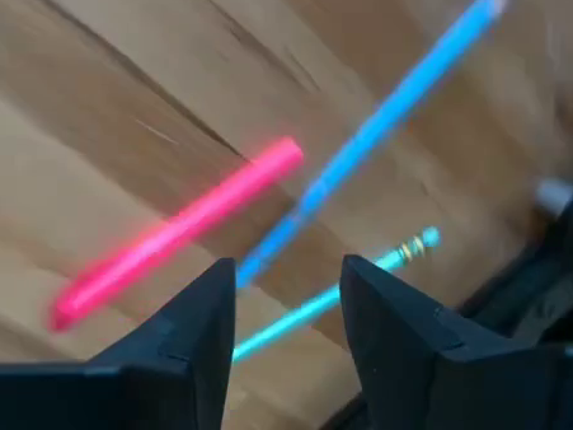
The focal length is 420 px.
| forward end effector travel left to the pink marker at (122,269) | 7.3 centimeters |
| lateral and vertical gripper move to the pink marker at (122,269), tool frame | left 6.7 centimeters and down 4.0 centimeters |
